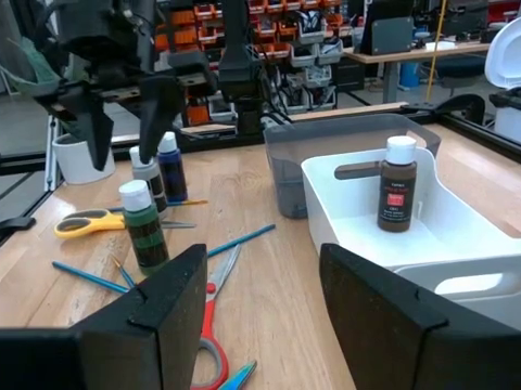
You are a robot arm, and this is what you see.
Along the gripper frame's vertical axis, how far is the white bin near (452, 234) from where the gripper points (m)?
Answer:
The up/down offset of the white bin near (452, 234) from the tool axis, in the tool frame, is 0.097 m down.
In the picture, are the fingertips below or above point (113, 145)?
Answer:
In the picture, the fingertips are below point (113, 145).
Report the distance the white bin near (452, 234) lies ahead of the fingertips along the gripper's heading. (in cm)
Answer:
About 20.5 cm.
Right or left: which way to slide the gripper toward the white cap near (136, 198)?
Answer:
Left!
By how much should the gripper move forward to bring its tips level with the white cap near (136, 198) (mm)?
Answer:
213 mm in the pointing direction.
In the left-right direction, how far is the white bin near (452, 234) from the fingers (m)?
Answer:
Best guess: 0.208 m to the right.
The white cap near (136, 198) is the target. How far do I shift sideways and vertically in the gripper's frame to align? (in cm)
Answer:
Move 9.5 cm to the left and 6.3 cm down.
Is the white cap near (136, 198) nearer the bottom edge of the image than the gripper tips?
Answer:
No.
